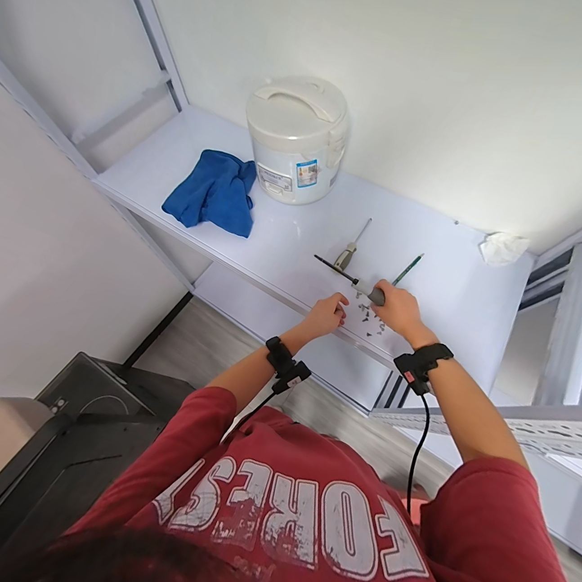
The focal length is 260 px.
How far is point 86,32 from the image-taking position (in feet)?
2.025

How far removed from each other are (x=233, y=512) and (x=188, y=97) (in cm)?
106.0

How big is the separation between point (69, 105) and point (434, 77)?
0.854 meters

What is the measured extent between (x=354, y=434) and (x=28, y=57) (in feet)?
5.404

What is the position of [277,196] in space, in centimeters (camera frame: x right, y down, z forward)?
(-3.4, -23.3, 64.6)

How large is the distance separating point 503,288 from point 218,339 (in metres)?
1.331

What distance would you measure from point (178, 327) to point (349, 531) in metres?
1.490

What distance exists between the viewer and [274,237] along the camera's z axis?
0.707m

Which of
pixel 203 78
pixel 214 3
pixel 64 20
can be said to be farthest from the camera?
pixel 203 78

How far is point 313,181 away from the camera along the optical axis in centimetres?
59.1

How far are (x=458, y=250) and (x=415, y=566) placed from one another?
0.608 m

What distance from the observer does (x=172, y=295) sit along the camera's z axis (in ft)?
4.688

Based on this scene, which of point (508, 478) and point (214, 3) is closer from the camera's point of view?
point (508, 478)

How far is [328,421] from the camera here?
4.428 ft

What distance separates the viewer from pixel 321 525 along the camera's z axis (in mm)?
221

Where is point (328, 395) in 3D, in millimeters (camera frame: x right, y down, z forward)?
(198, 552, 1385)

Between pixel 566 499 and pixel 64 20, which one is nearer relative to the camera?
pixel 64 20

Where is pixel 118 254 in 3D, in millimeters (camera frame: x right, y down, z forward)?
(-675, -141, 1024)

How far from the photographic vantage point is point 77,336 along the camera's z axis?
1122 millimetres

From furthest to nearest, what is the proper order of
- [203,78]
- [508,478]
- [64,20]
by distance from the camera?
[203,78] → [64,20] → [508,478]

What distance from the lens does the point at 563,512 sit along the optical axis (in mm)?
1028

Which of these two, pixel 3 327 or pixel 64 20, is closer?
pixel 64 20

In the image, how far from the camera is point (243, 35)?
798 millimetres
